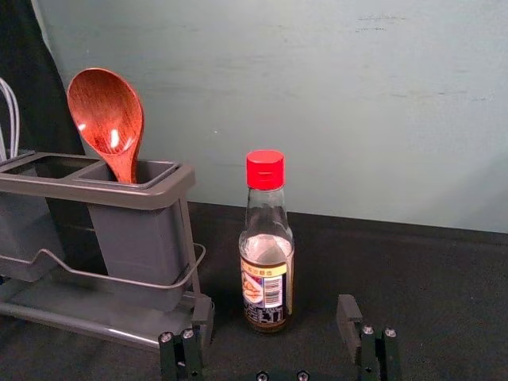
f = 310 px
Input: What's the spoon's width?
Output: A grasp on the spoon requires a jaw opening of about 2.2 inches.
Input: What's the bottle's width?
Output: A grasp on the bottle requires a jaw opening of about 1.8 inches.
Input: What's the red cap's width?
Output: A grasp on the red cap requires a jaw opening of about 1.1 inches.
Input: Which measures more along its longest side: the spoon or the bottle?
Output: Size-wise, of the spoon and the bottle, the bigger one is the bottle.
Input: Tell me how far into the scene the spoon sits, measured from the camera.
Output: The camera sees the spoon at a depth of 10.0 inches.
